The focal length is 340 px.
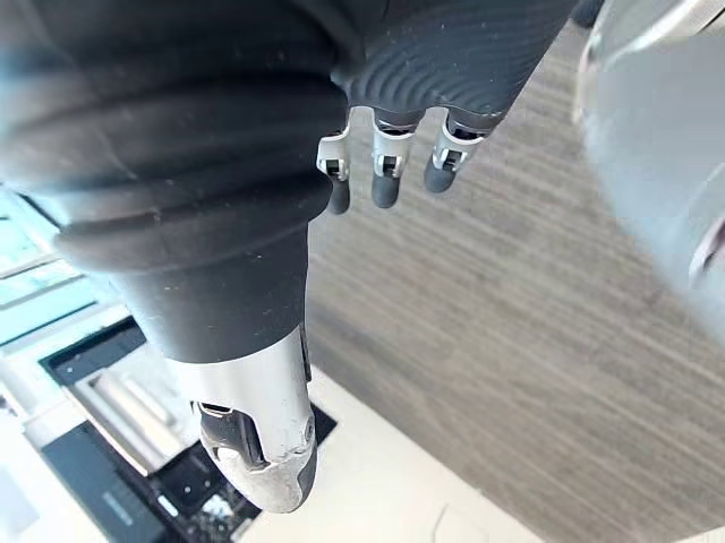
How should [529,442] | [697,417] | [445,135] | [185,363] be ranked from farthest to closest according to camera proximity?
[529,442]
[697,417]
[445,135]
[185,363]

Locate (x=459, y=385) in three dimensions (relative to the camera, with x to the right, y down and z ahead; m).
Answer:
(0.270, 0.258, 0.873)

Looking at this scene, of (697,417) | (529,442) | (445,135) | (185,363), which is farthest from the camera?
(529,442)

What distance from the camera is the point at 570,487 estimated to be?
81.9 centimetres

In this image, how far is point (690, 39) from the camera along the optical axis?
11.8 cm

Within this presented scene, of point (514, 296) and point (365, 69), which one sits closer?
point (365, 69)

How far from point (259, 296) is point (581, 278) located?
2.150 feet

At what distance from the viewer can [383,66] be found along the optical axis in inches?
3.13

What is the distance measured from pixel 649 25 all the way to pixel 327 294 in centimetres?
90.4

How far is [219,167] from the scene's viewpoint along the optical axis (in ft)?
0.157

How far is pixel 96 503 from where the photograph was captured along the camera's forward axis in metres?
0.898

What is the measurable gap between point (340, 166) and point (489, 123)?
0.070 metres

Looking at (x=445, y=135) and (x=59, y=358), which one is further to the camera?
(x=59, y=358)

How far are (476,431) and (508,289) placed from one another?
1.517 ft

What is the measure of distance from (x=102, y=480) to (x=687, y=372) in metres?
1.354

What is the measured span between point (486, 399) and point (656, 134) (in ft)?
2.706

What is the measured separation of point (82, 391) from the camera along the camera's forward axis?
0.807 meters

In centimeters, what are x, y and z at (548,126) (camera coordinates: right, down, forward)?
(29.0, -23.5, 50.8)

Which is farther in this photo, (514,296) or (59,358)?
(59,358)

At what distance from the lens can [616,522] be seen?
785 mm

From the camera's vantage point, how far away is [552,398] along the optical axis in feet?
2.380

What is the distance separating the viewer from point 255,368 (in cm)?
6.7

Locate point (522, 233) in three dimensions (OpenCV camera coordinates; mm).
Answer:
(298, -90, 603)
